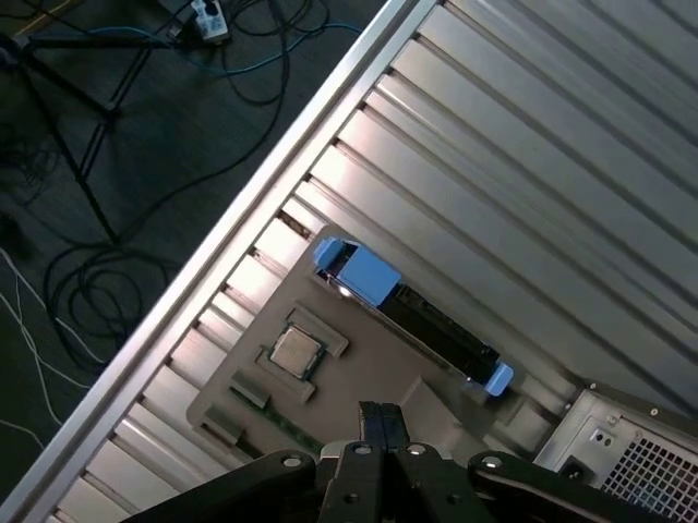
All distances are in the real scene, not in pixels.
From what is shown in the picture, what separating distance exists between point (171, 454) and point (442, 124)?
37.2cm

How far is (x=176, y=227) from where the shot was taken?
1.200 meters

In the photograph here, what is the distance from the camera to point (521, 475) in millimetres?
104

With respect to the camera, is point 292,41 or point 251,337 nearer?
point 251,337

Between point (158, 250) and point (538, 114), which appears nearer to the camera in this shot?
point (538, 114)

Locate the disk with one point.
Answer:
[429,318]

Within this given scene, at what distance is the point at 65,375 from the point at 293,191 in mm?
1174

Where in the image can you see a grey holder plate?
(366,366)

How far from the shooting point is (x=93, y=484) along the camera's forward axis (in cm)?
36.8

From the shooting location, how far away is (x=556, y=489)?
9.8 centimetres

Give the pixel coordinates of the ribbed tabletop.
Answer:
(524, 165)

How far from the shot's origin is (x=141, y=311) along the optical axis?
120.0 cm

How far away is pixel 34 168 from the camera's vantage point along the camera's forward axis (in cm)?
119.9

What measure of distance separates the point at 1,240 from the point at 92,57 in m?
0.573

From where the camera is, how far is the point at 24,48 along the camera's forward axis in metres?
0.863

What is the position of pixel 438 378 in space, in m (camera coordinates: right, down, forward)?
(0.077, 0.096, 0.368)

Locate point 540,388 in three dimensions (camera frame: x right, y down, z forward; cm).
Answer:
(16.8, 10.7, 37.6)

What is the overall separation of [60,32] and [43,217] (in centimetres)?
52.0

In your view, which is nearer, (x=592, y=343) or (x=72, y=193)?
(x=592, y=343)

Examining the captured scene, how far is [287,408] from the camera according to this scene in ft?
1.198
